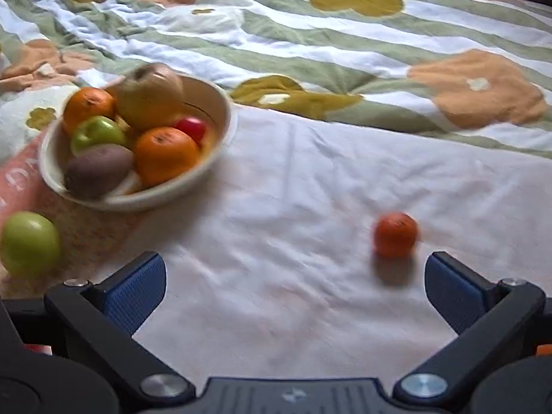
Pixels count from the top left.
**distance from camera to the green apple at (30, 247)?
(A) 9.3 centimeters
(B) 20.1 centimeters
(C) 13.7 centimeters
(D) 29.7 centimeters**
(D) 29.7 centimeters

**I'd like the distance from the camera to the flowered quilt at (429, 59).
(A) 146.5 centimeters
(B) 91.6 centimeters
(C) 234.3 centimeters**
(B) 91.6 centimeters

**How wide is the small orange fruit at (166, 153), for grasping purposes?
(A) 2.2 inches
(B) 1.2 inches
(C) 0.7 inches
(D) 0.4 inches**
(A) 2.2 inches

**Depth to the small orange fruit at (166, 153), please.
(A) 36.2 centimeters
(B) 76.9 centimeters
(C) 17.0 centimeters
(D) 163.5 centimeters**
(A) 36.2 centimeters

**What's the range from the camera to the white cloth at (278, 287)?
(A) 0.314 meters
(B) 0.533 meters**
(A) 0.314 meters

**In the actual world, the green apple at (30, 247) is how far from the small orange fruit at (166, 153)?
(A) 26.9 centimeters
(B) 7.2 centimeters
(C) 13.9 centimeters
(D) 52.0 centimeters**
(C) 13.9 centimeters

